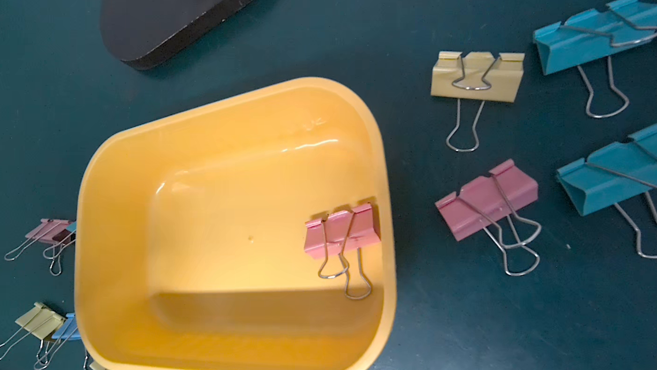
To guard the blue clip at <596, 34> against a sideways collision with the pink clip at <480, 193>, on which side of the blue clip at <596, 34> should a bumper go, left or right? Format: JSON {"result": "left"}
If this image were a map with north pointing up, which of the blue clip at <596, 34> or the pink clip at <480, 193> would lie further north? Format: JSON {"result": "the blue clip"}
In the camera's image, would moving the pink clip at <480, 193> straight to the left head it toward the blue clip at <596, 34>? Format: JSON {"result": "no"}
